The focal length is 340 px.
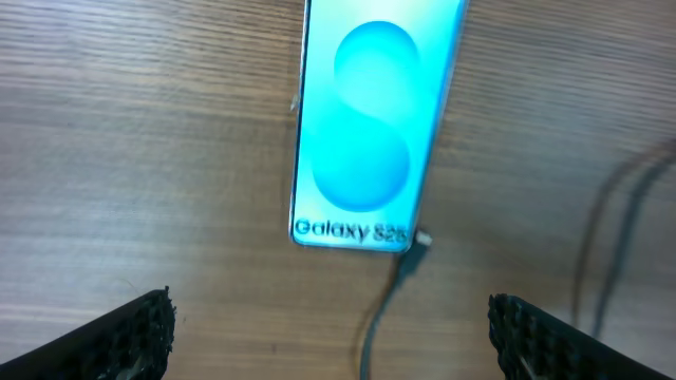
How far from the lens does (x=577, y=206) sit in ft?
0.682

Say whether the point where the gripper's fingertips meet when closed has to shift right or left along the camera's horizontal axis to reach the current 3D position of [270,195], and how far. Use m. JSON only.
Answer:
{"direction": "left", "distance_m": 0.037}

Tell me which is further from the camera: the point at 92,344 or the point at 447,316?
the point at 447,316

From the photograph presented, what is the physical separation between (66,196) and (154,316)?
144 millimetres

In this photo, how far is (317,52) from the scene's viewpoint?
157mm

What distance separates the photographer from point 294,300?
0.223 metres

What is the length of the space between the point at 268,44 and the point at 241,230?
0.103 metres

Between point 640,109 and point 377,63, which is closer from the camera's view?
point 377,63

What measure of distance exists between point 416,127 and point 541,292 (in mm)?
157

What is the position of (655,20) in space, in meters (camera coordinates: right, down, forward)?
(0.156, -0.084, 0.168)

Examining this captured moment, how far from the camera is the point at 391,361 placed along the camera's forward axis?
0.829 feet

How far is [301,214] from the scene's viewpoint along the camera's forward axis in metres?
0.188

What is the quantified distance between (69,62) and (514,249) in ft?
0.871

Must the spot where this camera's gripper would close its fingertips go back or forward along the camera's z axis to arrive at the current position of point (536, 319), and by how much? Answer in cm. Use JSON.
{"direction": "back", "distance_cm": 1.7}

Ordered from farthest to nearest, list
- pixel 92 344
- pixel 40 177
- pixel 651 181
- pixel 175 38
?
pixel 651 181 → pixel 40 177 → pixel 175 38 → pixel 92 344

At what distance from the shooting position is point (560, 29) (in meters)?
0.167

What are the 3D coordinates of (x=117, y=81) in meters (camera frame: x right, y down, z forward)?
(-0.107, -0.053, 0.164)

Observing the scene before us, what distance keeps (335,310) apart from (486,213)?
0.115 m

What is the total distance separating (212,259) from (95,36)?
12.8 centimetres

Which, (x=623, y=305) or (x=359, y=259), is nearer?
(x=359, y=259)

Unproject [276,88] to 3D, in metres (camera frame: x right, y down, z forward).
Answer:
(-0.031, -0.051, 0.169)

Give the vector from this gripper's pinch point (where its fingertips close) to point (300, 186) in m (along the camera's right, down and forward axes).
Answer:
(-0.019, -0.036, 0.087)

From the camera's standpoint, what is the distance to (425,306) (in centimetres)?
23.2

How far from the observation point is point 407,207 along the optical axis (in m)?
0.189

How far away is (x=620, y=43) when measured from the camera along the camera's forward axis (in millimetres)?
171

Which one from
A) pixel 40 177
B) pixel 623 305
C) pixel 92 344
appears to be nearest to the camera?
pixel 92 344

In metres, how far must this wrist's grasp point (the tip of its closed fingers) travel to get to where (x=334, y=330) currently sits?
0.155
